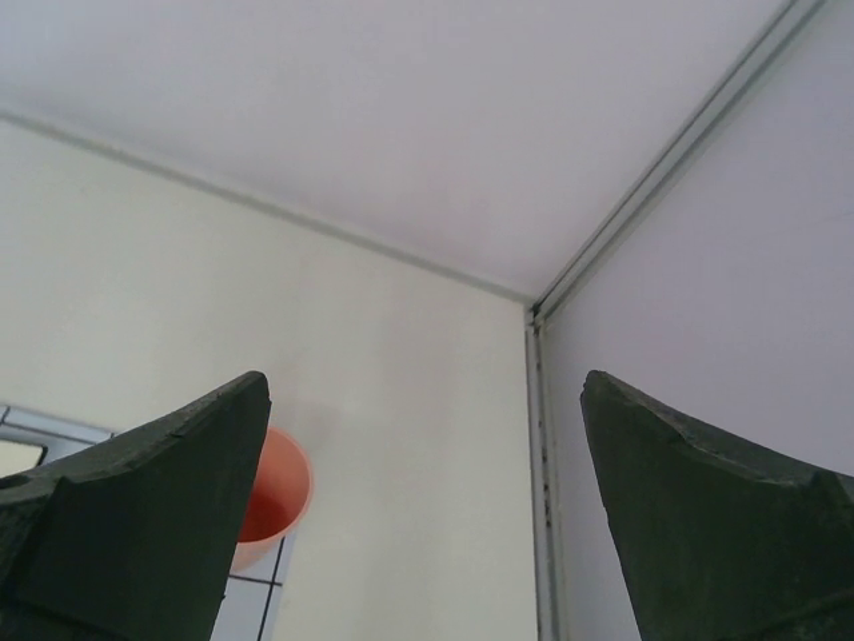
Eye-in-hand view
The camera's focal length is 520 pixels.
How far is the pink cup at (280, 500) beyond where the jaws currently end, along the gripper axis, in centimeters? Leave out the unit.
6.5

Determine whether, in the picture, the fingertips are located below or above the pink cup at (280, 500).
above

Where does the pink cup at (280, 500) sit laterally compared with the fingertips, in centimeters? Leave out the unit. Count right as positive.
-11.5

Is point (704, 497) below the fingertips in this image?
yes

